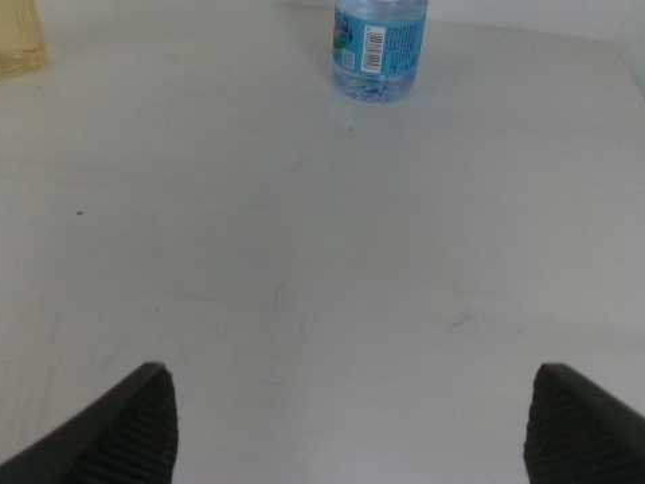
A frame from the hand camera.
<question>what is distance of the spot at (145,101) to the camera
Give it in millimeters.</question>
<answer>Close to 445 mm.</answer>
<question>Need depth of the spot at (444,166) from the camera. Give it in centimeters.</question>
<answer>Depth: 41.1 cm.</answer>
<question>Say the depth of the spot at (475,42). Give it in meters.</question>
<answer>Maybe 0.569 m.</answer>
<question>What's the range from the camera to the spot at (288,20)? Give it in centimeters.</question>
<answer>Maybe 57.3 cm.</answer>
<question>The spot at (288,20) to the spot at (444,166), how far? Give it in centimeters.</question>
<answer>Approximately 25.2 cm.</answer>
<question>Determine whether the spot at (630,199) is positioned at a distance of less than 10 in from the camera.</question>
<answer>no</answer>
